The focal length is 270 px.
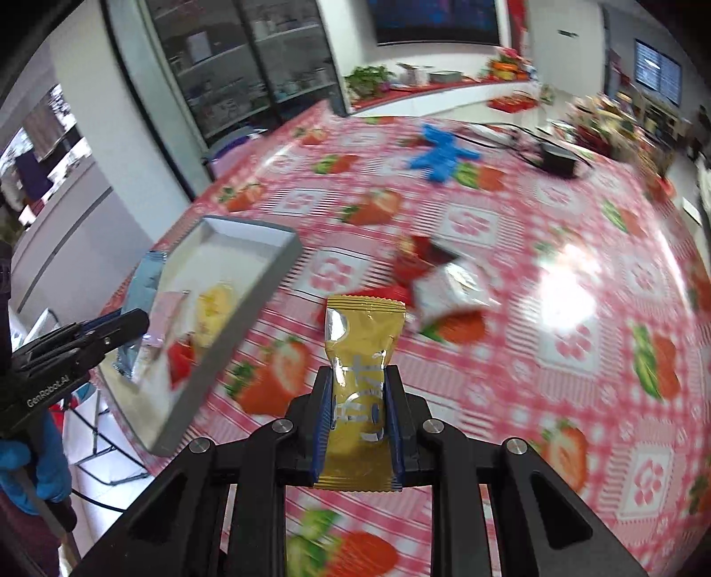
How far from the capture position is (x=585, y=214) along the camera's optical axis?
0.28 metres

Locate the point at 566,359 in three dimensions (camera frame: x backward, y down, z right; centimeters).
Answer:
(-18.5, 4.9, 18.2)

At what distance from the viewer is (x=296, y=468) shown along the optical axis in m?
0.06

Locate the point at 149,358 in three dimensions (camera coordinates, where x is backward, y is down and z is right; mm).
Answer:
(-261, 69, -259)

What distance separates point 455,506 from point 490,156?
0.50m

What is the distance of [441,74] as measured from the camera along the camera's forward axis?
5.490 ft

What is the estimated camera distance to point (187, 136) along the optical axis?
86.0 centimetres

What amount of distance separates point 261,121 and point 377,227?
149.4 cm

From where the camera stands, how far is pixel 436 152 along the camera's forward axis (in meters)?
0.38

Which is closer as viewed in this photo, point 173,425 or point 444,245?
point 173,425

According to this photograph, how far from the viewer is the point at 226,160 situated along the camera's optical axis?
102.0cm

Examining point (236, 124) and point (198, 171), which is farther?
point (236, 124)

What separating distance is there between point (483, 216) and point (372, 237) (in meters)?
0.14

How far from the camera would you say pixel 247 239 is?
1.167 feet

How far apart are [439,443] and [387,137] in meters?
0.57

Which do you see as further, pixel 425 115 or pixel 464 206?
pixel 425 115

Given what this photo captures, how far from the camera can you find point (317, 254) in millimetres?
315
